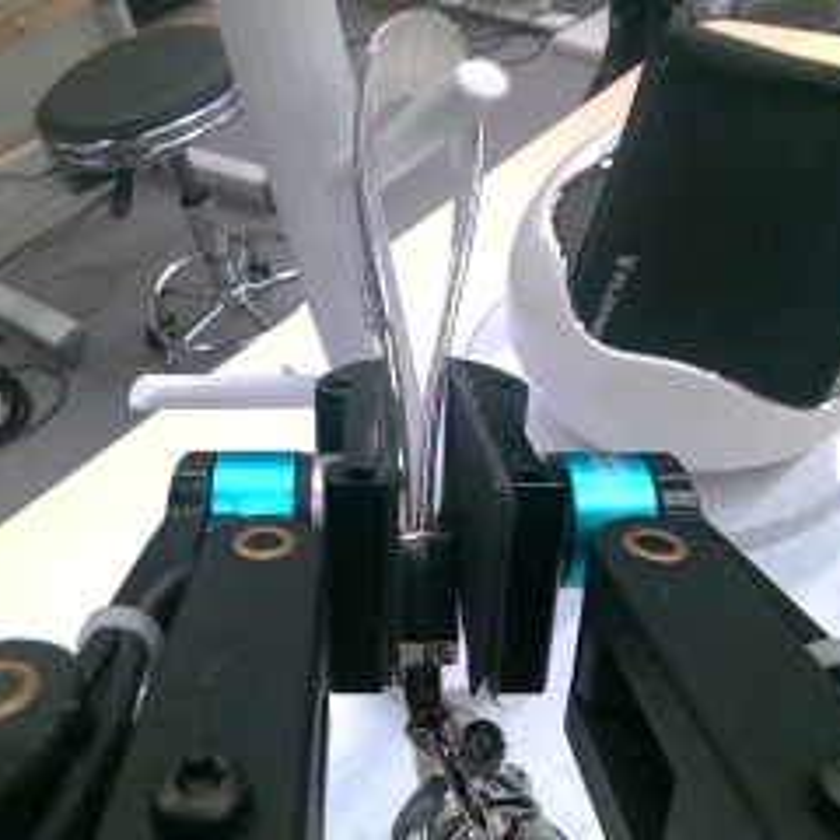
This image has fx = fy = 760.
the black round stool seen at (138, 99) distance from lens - 0.98 meters
